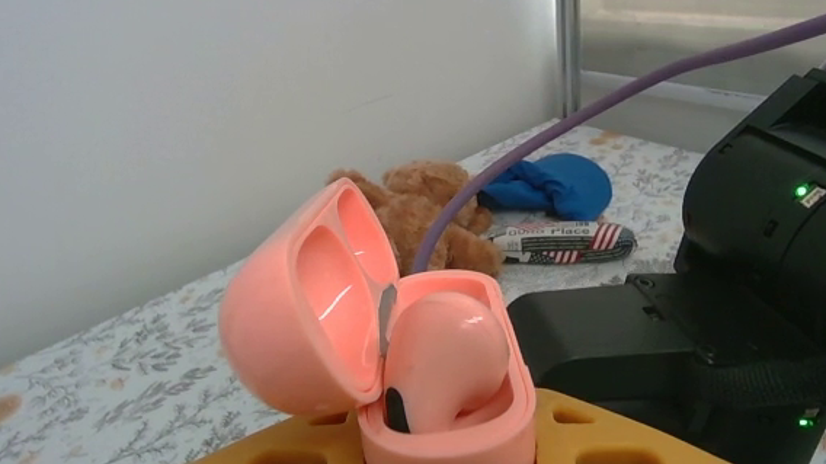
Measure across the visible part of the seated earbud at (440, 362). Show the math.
Real size ≈ 1.5 cm
Edges: (384, 362), (508, 362)
Size in the image = 508 - 384 = 124 px
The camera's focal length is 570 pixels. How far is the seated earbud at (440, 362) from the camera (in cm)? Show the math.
Distance = focal length × real size / size in the image = 570 × 1.5 / 124 = 6.9 cm
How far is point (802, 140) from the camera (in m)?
0.188
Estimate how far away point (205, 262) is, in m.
0.740
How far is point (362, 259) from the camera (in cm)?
9.6
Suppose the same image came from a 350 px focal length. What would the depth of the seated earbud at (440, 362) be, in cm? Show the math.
Distance = focal length × real size / size in the image = 350 × 1.5 / 124 = 4.2 cm
